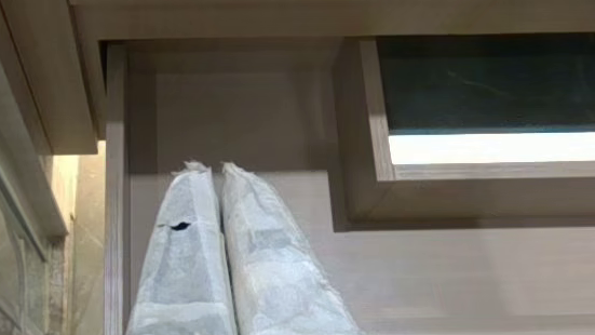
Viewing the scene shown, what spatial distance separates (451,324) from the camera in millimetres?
745

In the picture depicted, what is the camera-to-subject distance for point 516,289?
2.542ft

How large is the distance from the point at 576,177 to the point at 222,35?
14.01 inches

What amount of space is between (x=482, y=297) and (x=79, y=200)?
21.79 inches

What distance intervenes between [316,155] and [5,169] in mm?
342

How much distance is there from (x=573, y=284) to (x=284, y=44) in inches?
15.70

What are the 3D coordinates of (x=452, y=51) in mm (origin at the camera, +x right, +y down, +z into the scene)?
(182, -140, 922)

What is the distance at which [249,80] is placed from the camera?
2.689 feet

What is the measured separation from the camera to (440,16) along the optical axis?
2.137 feet

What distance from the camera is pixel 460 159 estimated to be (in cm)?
86.1

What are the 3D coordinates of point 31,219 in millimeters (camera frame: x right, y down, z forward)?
(-327, 63, 799)

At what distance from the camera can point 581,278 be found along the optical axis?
0.793 meters

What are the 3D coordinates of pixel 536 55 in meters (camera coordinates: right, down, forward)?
(0.282, -0.134, 0.939)

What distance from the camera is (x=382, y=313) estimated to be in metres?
0.734

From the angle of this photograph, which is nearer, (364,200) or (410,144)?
(364,200)

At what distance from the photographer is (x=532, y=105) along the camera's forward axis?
0.909 meters

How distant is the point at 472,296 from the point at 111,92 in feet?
1.406

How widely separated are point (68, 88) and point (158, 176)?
0.144 metres

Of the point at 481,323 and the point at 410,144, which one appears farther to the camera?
the point at 410,144

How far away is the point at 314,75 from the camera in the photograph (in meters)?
0.837
